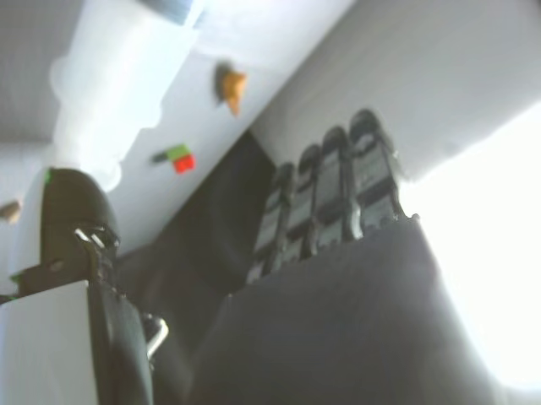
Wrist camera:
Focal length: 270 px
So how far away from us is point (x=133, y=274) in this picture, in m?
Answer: 0.665 m
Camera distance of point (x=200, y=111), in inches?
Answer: 15.0 in
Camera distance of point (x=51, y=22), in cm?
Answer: 18.0 cm
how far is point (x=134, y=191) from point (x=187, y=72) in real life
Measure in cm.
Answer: 24.9 cm
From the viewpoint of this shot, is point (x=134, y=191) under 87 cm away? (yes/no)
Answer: Yes
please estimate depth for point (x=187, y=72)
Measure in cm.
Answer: 30.1 cm
